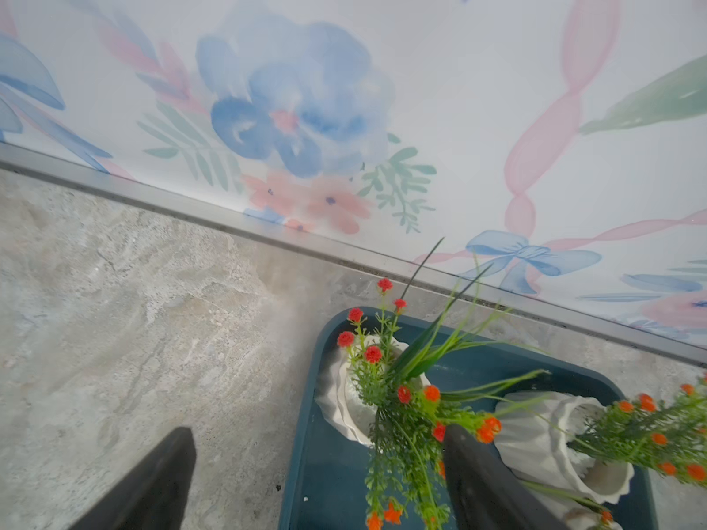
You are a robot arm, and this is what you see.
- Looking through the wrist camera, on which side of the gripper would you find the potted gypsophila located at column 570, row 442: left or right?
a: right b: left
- a
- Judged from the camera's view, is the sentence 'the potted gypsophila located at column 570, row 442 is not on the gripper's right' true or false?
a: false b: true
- a
